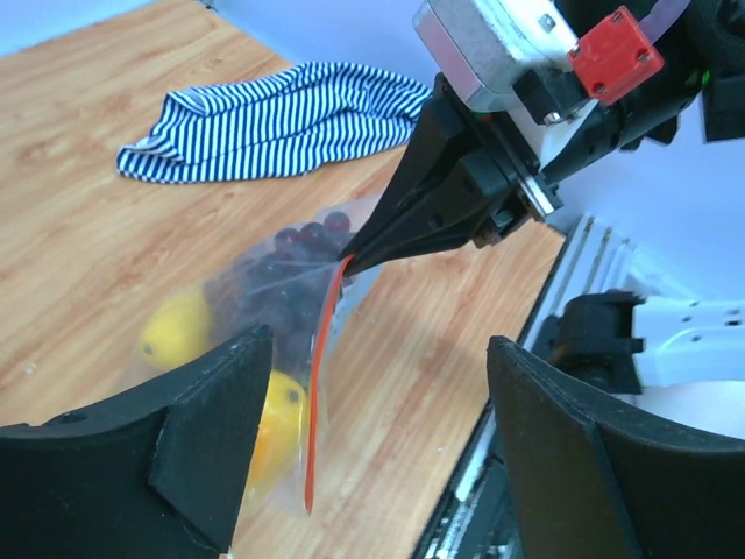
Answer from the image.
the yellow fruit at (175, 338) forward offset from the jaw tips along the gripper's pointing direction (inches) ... 4
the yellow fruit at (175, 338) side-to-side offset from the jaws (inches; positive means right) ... -6
